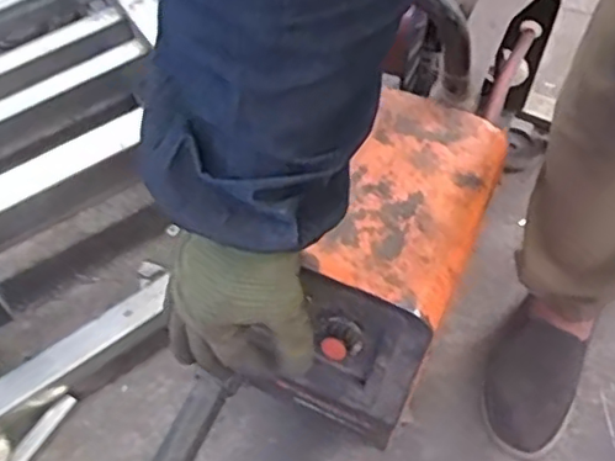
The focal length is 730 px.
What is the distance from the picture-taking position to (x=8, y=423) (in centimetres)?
80.8

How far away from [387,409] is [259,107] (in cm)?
35.5

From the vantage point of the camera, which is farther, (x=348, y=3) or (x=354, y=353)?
(x=354, y=353)

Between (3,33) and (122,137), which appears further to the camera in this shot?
(3,33)

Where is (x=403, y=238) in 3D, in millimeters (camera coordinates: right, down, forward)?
(79, 7, 597)

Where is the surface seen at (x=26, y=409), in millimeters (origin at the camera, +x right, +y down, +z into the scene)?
(-317, 202, 815)

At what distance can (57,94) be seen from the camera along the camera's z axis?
36.90 inches

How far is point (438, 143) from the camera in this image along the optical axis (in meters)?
0.644

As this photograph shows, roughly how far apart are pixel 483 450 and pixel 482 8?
1.551 ft

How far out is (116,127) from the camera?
2.824ft

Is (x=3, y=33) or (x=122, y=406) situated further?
(x=3, y=33)

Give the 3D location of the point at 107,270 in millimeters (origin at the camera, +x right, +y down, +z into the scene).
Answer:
(-262, 53, 948)

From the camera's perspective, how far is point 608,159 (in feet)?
1.937

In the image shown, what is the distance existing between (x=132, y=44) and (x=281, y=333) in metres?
0.590

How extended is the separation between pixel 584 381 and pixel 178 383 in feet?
1.549

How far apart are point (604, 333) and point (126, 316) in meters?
0.569

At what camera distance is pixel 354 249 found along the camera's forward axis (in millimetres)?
590

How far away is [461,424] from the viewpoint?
32.19 inches

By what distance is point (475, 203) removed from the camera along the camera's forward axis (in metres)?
0.626

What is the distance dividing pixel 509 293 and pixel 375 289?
37.5cm

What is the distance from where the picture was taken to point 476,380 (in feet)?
2.769

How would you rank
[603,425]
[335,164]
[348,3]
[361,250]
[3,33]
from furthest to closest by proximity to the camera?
[3,33], [603,425], [361,250], [335,164], [348,3]

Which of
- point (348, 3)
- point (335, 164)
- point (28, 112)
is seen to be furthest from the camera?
point (28, 112)
